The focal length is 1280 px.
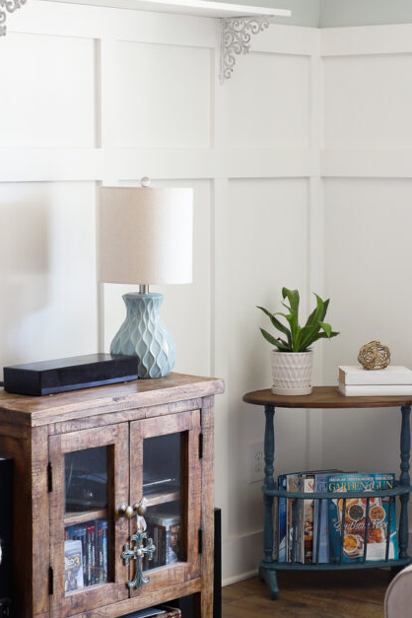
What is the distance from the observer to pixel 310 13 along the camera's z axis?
4624 mm

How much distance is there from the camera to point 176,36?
410 centimetres

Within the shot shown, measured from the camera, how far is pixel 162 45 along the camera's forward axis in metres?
4.06

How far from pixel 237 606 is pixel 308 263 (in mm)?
1265

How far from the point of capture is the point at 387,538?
4294 millimetres

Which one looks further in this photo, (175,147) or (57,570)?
(175,147)

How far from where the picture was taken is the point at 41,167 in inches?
145

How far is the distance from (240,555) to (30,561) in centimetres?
140

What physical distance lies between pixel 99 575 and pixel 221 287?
1236mm

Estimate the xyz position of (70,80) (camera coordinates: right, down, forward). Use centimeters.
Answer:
(-40, -67, 378)

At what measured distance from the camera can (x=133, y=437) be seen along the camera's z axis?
11.4 feet

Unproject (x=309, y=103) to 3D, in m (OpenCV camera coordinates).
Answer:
(0.38, -0.75, 4.63)

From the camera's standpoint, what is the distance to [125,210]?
3.56 meters

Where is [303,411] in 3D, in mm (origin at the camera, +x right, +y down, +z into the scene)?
(356, 376, 4697)

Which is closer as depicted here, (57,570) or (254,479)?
(57,570)

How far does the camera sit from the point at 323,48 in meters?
4.63

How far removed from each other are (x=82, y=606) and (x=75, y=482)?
1.07 feet

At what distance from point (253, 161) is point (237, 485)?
1.13 m

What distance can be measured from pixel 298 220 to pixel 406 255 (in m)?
0.42

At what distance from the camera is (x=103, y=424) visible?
338 centimetres
